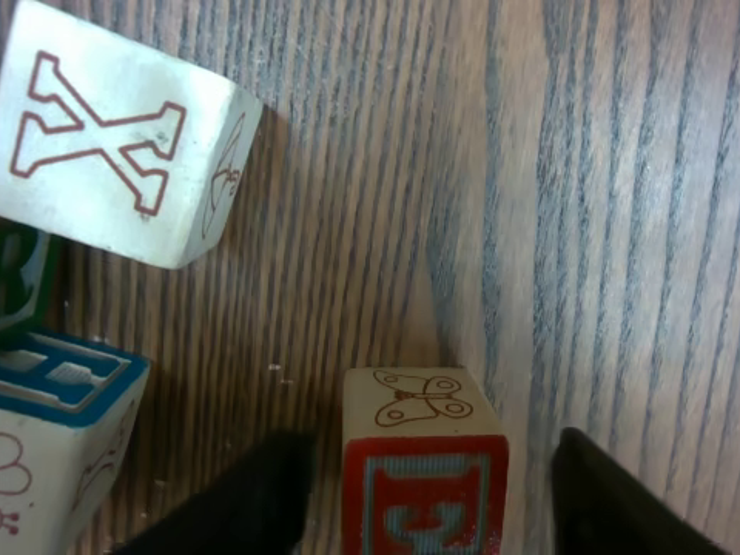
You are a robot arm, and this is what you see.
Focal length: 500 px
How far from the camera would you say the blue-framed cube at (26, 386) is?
~0.090 m
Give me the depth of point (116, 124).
~0.074 m
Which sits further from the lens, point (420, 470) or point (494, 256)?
Point (494, 256)
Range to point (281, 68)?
~0.101 m
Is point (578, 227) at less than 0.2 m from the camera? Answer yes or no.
Yes
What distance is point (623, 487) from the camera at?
~0.066 m
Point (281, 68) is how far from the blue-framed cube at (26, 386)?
~0.074 m
